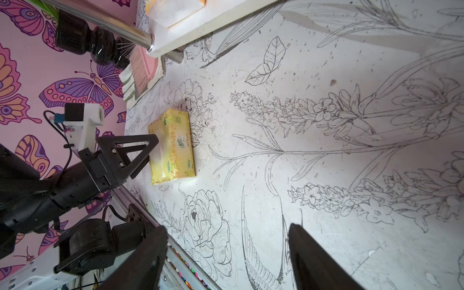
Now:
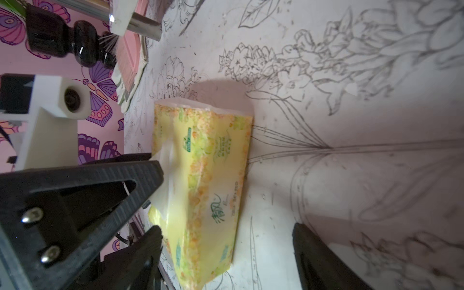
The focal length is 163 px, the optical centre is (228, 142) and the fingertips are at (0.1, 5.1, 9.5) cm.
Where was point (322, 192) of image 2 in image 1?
[278, 170]
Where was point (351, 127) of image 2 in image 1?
[291, 143]
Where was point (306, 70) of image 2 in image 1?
[276, 115]
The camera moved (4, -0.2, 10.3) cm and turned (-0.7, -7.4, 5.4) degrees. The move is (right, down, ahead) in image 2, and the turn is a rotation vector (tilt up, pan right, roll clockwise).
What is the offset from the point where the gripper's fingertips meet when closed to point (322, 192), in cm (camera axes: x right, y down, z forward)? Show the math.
Same point in image 1: (278, 170)
Lens distortion: small
Corrected for the turn = (278, 170) rotated by (0.7, 7.4, -5.4) degrees = (304, 163)
Parallax in y = 163 - 192 = -29 px
Pixels from centre = 163 - 142 = 21 px
Depth = (focal length * move down - pixels from centre * move ahead) / parallax = (163 * (-0.2) - 21 * 10.3) / (-29) = (-32.6 - 216.3) / (-29) = -248.9 / (-29) = 8.6 cm
Right of the camera = (x - centre x) * depth / focal length = (322 - 228) * 8.6 / 163 = 5.0 cm
Down from the camera = (y - centre y) * depth / focal length = (192 - 142) * 8.6 / 163 = 2.6 cm
Offset = (right, down, depth) - fingertips = (5.0, 2.6, 8.6) - (0.1, 5.1, 9.5) = (4.9, -2.5, -0.9) cm
Is that point where the fingertips would close? no
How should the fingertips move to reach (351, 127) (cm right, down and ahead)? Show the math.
Same point in image 1: (291, 143)
Lens distortion: small
Corrected for the turn = (291, 143) rotated by (0.7, 7.4, -5.4) degrees = (316, 134)
Parallax in x = 316 - 351 = -35 px
Pixels from centre = 316 - 228 = 88 px
Depth = (focal length * move right - pixels from centre * move ahead) / parallax = (163 * 4 - 88 * 10.3) / (-35) = (652 - 906.4) / (-35) = -254.4 / (-35) = 7.3 cm
Right of the camera = (x - centre x) * depth / focal length = (351 - 228) * 7.3 / 163 = 5.5 cm
Down from the camera = (y - centre y) * depth / focal length = (127 - 142) * 7.3 / 163 = -0.7 cm
Offset = (right, down, depth) - fingertips = (5.5, -0.7, 7.3) - (0.1, 5.1, 9.5) = (5.4, -5.8, -2.2) cm
Is that point where the fingertips would close? no
